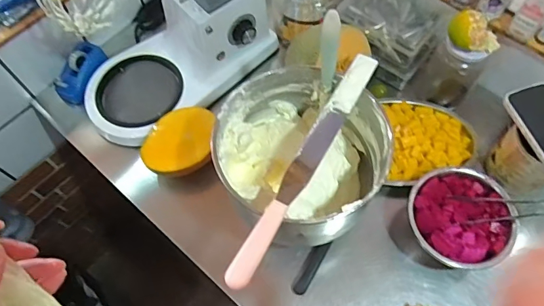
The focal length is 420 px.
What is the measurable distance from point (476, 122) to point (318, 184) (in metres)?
0.434

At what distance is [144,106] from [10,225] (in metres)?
0.427

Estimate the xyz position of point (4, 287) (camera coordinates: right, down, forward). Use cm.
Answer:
(-17.8, 9.0, 27.7)

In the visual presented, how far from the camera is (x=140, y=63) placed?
0.861 metres

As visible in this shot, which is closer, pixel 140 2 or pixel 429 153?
pixel 429 153

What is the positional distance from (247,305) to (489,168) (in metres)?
0.467

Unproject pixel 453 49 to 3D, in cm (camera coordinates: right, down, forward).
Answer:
(28.7, -16.4, 67.6)

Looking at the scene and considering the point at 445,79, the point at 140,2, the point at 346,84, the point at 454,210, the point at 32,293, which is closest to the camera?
the point at 32,293

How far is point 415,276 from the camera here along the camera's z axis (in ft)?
2.207

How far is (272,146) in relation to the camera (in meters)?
0.634

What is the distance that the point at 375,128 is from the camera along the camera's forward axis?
1.929 ft

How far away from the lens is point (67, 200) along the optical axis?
114.7 centimetres

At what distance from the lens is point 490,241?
629 millimetres

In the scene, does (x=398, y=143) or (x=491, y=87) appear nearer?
(x=398, y=143)

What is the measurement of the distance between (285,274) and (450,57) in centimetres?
44.1

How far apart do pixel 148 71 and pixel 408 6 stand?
52.6cm

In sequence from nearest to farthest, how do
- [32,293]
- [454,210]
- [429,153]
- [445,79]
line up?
1. [32,293]
2. [454,210]
3. [429,153]
4. [445,79]

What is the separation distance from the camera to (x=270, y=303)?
0.649 metres

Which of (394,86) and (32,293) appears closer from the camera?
(32,293)

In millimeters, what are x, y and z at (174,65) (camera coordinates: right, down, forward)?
(-191, -173, 832)

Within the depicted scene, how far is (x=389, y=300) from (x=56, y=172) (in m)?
0.844

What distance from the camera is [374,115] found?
22.34 inches

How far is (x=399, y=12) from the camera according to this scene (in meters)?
0.792
